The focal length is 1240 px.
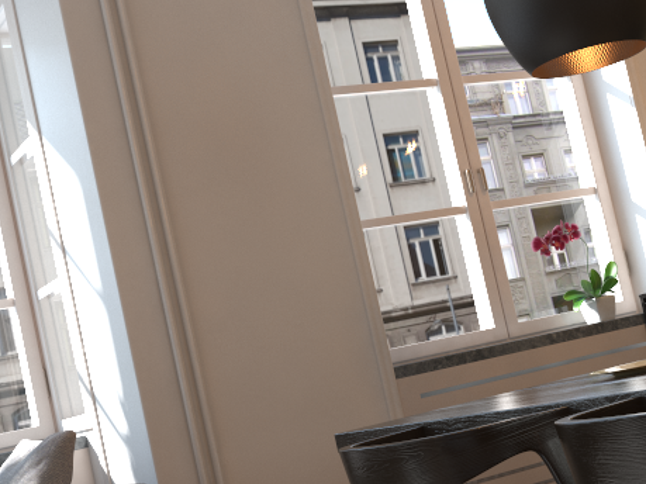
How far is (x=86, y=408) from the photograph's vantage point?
4416 mm

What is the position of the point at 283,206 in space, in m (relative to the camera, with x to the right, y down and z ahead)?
(-0.14, -0.12, 4.34)

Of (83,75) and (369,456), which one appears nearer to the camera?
(369,456)

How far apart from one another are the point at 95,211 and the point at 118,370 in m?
0.53

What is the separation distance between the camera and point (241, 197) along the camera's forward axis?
4265mm

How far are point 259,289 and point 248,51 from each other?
0.85 metres

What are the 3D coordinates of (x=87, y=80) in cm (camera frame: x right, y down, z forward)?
(-77, -53, 409)

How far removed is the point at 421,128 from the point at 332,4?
21.6 ft

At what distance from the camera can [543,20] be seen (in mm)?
2803

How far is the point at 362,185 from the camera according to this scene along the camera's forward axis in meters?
53.0

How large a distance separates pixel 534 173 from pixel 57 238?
56725 mm

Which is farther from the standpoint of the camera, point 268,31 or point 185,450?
point 268,31

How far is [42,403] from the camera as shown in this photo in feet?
15.6

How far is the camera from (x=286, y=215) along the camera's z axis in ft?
14.2

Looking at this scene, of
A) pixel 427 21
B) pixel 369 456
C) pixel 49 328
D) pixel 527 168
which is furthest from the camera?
pixel 527 168

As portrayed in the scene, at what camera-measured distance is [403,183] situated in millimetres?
53208

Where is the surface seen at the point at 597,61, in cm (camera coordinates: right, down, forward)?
(67, -44, 307)

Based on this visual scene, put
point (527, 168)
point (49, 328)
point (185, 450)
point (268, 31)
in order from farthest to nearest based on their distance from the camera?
1. point (527, 168)
2. point (49, 328)
3. point (268, 31)
4. point (185, 450)

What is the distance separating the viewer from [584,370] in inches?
189

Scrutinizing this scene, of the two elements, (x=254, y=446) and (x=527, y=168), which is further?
(x=527, y=168)

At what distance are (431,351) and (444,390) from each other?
18cm

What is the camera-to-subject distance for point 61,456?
3.40 meters

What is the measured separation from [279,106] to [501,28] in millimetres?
1599
